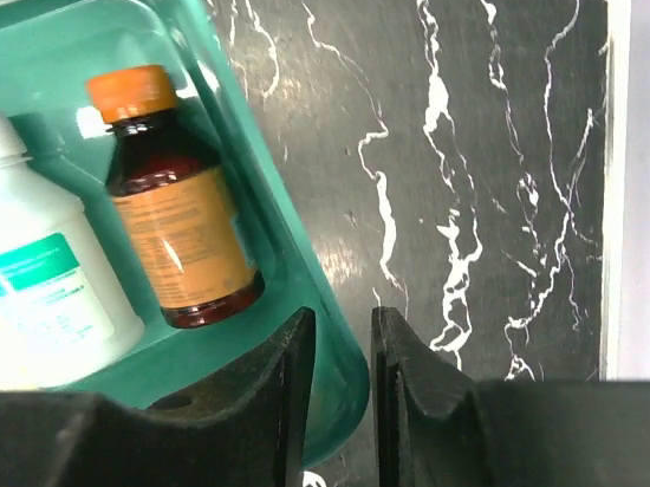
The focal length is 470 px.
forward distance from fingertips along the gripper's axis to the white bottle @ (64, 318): 0.5 inches
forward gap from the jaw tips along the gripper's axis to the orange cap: 2.4 inches
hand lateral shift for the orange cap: 2.8 inches left
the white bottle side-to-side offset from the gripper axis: 4.1 inches left
